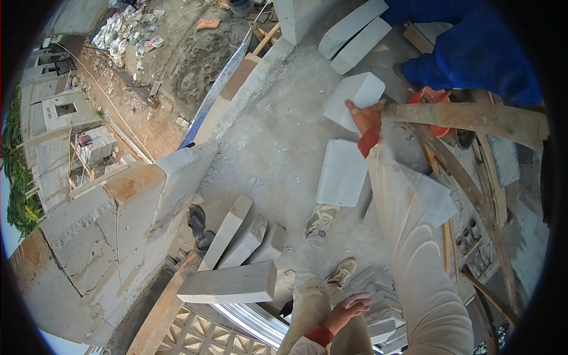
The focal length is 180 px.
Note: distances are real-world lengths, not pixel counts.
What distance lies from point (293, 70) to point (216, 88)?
9.037 feet

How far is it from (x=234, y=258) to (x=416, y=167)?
109.4 cm

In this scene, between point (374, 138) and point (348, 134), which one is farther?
point (348, 134)

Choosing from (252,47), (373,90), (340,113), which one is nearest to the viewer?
(373,90)

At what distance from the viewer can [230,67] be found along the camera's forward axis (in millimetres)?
2788

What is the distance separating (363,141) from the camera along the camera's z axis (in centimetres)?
40.3

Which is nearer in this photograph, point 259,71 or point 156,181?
point 156,181

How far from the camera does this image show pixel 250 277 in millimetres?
764

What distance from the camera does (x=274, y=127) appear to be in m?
0.810

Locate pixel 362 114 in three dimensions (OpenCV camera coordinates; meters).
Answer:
(0.221, -0.177, 0.415)

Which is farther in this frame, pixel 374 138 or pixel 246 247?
pixel 246 247

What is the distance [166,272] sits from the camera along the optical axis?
1274 millimetres

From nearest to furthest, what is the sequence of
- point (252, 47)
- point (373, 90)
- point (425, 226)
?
point (425, 226) → point (373, 90) → point (252, 47)

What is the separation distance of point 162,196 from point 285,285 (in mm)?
1051

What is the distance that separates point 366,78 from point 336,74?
290 millimetres

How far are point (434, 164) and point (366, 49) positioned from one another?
27.48 inches

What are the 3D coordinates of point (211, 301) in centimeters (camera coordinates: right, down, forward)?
(-33.9, 60.6, 74.0)

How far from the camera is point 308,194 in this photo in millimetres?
914

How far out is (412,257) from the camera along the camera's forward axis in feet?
0.649

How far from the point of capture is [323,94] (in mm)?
729

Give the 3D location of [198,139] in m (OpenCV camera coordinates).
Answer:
(-0.912, -0.499, 1.901)

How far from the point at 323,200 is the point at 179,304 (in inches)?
45.83

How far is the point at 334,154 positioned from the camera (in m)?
0.743
